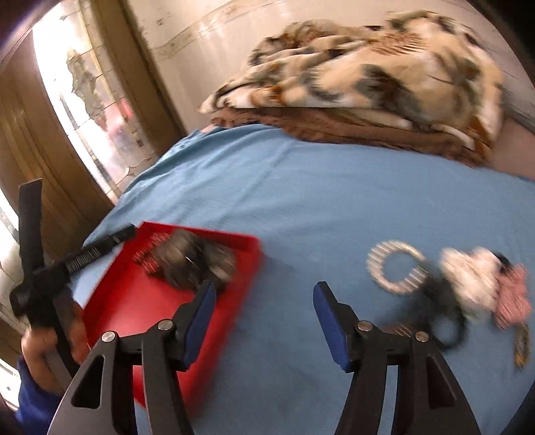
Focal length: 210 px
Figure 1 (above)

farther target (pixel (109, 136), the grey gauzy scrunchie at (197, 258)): pixel (109, 136)
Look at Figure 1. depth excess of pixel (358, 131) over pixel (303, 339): 203 mm
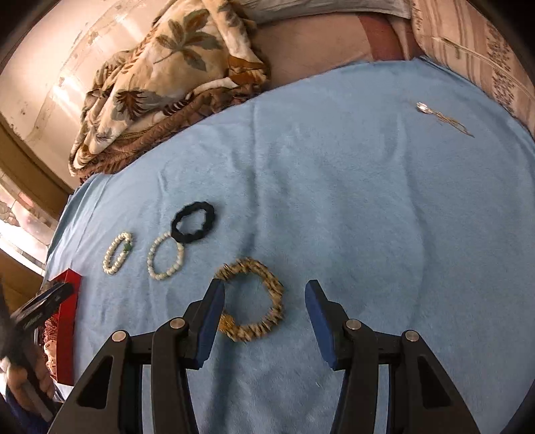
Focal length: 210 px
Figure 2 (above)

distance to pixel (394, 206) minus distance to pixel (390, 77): -94 mm
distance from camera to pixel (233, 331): 131 mm
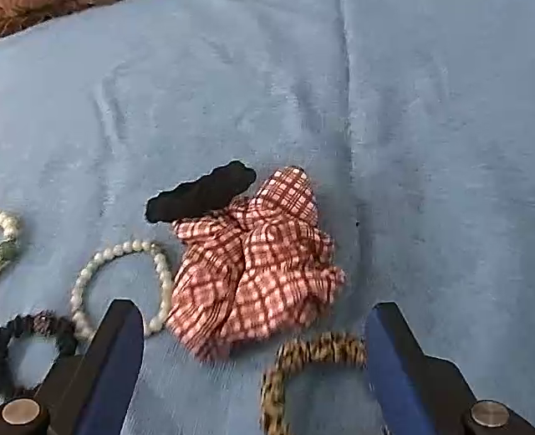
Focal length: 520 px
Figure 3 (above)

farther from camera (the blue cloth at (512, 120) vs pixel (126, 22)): pixel (126, 22)
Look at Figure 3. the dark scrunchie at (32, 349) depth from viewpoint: 242 mm
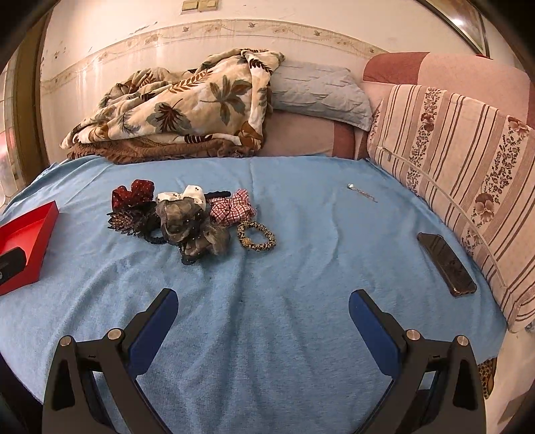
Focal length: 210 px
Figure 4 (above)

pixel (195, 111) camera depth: 500 mm
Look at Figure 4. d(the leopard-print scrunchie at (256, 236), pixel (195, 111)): 445 mm
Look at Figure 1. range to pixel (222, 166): 478 mm
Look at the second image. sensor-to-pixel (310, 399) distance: 97 mm
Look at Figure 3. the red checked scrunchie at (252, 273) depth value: 208 mm
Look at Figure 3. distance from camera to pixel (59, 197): 306 mm
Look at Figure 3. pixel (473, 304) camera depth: 200 mm
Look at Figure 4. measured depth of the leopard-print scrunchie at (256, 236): 309 mm
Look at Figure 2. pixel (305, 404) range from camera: 96 mm
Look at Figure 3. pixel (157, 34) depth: 400 mm
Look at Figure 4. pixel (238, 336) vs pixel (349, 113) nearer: pixel (238, 336)
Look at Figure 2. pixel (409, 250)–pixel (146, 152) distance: 571 mm
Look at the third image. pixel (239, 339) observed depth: 201 mm
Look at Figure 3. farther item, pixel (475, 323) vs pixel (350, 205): pixel (350, 205)
